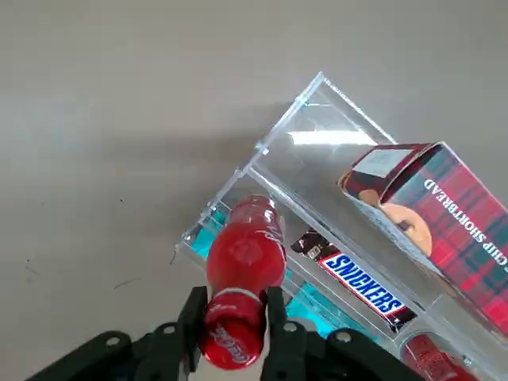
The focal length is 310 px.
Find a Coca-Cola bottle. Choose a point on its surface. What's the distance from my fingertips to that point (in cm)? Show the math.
Where the fingertips would meet: pixel (238, 299), depth ≈ 15.6 cm
Coca-Cola bottle: pixel (242, 270), depth ≈ 16.0 cm
Ahead = object depth - fingertip depth = 16.0 - 15.6 = 0.4 cm
Right of the fingertips ≈ 0.2 cm
Down from the fingertips ≈ -1.4 cm
Distance = sqrt(ahead^2 + right^2 + down^2) = sqrt(0.4^2 + 0.2^2 + (-1.4)^2) = 1.5 cm
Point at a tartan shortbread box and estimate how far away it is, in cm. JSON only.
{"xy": [432, 214], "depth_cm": 13.8}
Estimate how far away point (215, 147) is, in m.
0.367
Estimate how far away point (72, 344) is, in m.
0.424
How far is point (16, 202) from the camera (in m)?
0.388
